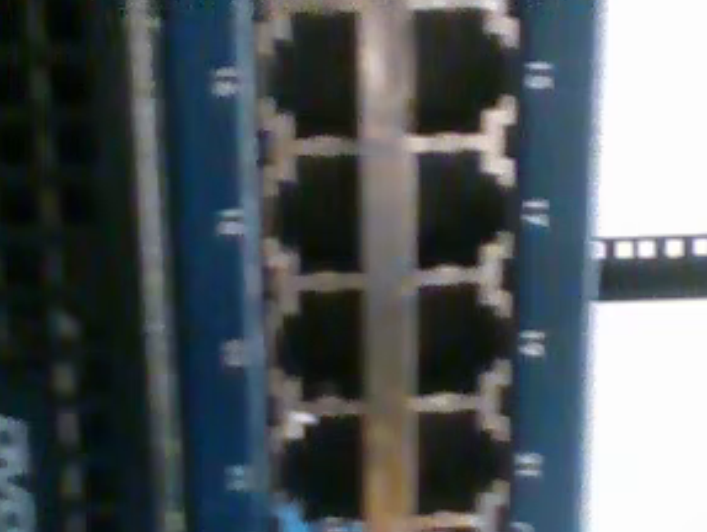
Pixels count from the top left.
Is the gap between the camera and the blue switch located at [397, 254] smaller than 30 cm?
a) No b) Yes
b)
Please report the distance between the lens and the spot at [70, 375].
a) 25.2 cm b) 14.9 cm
b)
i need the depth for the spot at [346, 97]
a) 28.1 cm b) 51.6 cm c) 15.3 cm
c)
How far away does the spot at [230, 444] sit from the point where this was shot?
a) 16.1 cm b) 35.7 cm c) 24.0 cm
a)
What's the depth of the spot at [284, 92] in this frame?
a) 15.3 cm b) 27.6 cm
a)
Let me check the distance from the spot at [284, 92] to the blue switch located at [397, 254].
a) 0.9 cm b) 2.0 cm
b)
